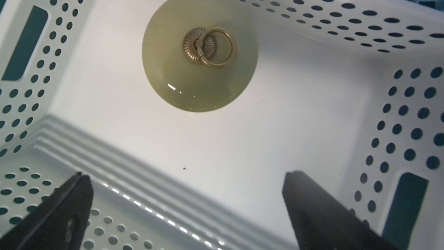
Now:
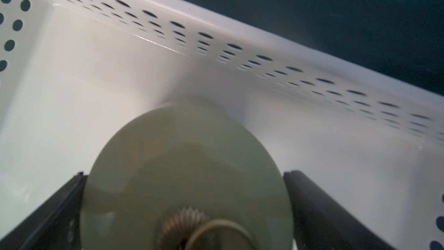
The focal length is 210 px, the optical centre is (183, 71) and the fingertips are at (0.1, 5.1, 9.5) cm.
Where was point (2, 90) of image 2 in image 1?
[79, 17]
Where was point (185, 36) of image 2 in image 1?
out of view
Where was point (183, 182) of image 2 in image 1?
[195, 19]
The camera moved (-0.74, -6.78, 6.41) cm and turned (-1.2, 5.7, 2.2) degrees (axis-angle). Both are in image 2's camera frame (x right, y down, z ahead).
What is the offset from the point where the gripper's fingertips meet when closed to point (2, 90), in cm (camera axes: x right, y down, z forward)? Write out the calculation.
Same point in image 1: (79, 17)
Lens distortion: small, but non-square pixels can throw off triangulation
Depth ≈ 15.2 cm
Right of the camera = (x - centre x) × depth / focal length = (2 - 183) × 15.2 / 210 = -13.1 cm
Down from the camera = (y - centre y) × depth / focal length = (90 - 71) × 15.2 / 210 = 1.4 cm
Offset = (right, down, depth) - fingertips = (-13.1, 1.4, 15.2) - (0.1, 5.1, 9.5) = (-13.2, -3.7, 5.7) cm
Between the fingers? no
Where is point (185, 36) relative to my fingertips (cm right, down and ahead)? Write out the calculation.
Same point in image 1: out of view, so can't triangulate
Depth ≈ 11.5 cm
Right of the camera = (x - centre x) × depth / focal length = (185 - 183) × 11.5 / 210 = 0.1 cm
Down from the camera = (y - centre y) × depth / focal length = (36 - 71) × 11.5 / 210 = -1.9 cm
Offset = (right, down, depth) - fingertips = (0.1, -1.9, 11.5) - (0.1, 5.1, 9.5) = (0.0, -7.0, 2.0) cm
Between the fingers? no
